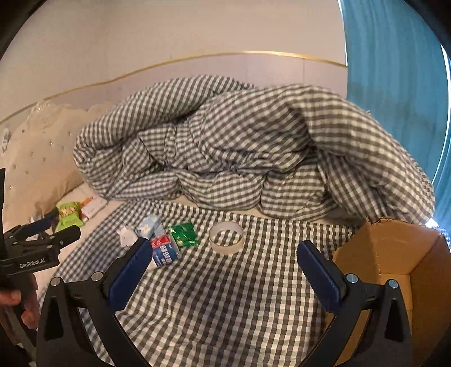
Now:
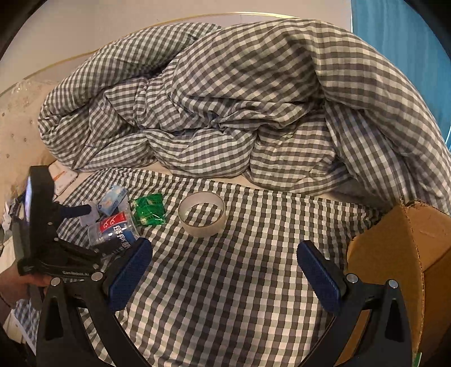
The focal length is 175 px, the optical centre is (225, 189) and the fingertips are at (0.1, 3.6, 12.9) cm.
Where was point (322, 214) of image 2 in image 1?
[316, 235]
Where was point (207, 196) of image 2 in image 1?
[228, 225]
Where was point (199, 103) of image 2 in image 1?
[223, 153]
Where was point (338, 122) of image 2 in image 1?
[326, 164]
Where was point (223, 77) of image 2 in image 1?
[241, 134]
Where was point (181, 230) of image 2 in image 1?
[210, 250]
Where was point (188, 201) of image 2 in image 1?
[214, 229]
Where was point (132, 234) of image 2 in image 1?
[175, 252]
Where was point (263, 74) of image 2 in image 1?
[271, 132]
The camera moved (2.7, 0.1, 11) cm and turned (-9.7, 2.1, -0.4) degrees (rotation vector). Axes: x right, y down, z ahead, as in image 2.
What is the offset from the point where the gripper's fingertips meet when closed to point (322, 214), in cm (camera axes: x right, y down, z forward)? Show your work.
Same point in image 1: (316, 235)
Lens distortion: too large to triangulate
Estimated depth ≈ 29.6 cm
Right of the camera ≈ 18.5 cm
Down from the camera ≈ 4.9 cm
From the fingertips = (right, down, depth) − fingertips = (18.5, 4.9, 29.6) − (0.1, 3.6, 12.9) = (18.4, 1.3, 16.7) cm
Between the fingers? no
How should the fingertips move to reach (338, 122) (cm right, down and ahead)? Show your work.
Same point in image 1: (326, 164)
Lens distortion: too large to triangulate
Estimated depth ≈ 23.7 cm
Right of the camera ≈ 19.3 cm
Down from the camera ≈ -11.5 cm
From the fingertips = (right, down, depth) − fingertips = (19.3, -11.5, 23.7) − (0.1, 3.6, 12.9) = (19.2, -15.1, 10.8) cm
Between the fingers? no
